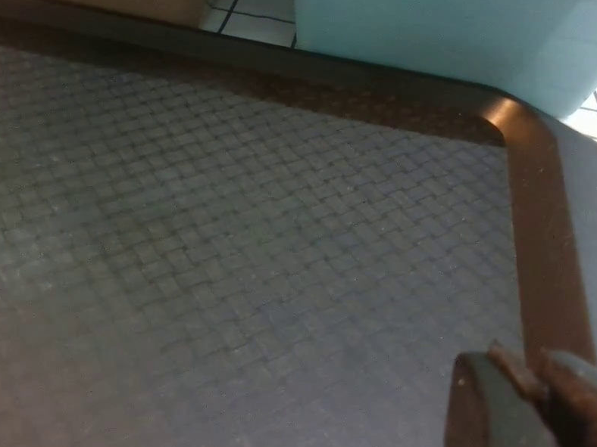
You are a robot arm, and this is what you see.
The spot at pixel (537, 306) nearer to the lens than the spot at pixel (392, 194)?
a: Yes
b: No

a

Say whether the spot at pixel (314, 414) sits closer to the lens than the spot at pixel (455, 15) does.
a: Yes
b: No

a

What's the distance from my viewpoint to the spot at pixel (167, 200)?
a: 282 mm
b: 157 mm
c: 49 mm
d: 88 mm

a

